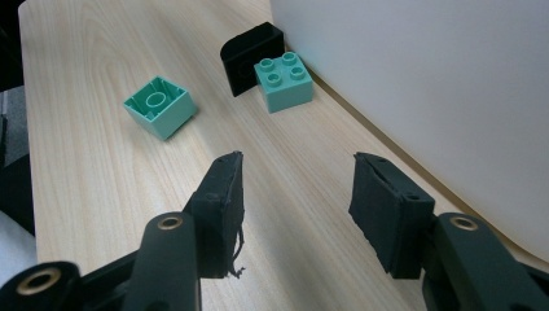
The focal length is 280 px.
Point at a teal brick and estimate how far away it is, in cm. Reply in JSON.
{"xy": [161, 106], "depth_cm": 17.9}
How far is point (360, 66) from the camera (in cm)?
14.8
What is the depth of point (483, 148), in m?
0.110
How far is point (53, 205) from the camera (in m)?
0.169
